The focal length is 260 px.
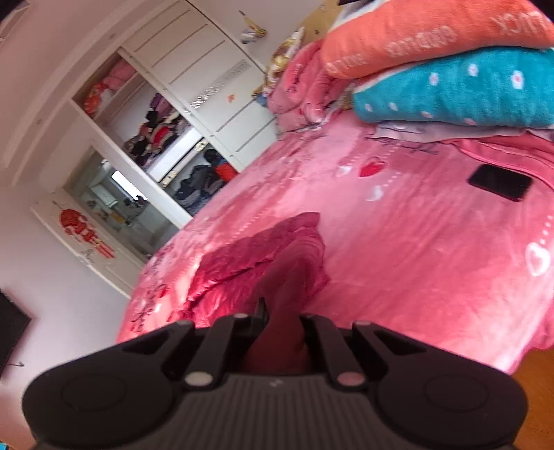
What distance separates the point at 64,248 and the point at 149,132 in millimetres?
1511

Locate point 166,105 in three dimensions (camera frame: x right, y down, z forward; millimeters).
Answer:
(-1114, -1378, 2170)

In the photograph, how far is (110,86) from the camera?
183.5 centimetres

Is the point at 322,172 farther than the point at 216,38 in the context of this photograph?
No

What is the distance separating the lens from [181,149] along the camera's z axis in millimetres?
2318

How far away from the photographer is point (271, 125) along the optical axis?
2.415 m

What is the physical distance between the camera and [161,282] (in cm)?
112.7

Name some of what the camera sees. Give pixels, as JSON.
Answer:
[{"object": "red puffer jacket", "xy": [277, 263]}]

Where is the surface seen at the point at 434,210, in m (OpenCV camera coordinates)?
(0.280, -0.056, 0.397)

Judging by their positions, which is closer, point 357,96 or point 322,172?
point 357,96

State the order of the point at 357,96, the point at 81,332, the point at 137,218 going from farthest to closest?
the point at 137,218 > the point at 81,332 > the point at 357,96

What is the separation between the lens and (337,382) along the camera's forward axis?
0.180 feet

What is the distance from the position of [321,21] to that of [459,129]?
112.4 centimetres

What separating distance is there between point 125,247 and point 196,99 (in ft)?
6.440

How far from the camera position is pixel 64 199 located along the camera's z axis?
2.322m

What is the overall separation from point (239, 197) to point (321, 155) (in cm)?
48.6

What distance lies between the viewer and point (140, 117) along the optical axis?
2.286m

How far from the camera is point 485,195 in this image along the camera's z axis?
1.075 ft
